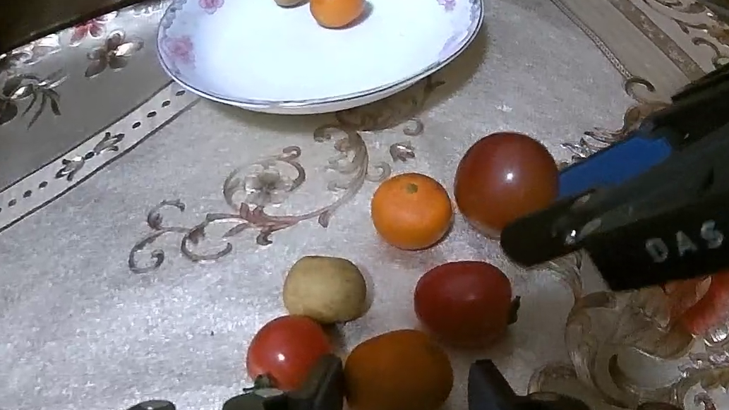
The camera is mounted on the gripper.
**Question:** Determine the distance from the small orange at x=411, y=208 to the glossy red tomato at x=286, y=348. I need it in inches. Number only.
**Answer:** 2.8

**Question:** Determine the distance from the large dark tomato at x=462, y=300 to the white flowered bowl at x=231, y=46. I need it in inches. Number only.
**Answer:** 8.1

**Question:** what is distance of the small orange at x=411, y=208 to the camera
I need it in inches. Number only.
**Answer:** 7.8

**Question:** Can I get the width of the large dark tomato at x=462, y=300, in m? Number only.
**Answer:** 0.037

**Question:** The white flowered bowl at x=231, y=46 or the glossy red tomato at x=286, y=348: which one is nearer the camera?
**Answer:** glossy red tomato

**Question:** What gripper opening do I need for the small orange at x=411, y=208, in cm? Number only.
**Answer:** 3.1

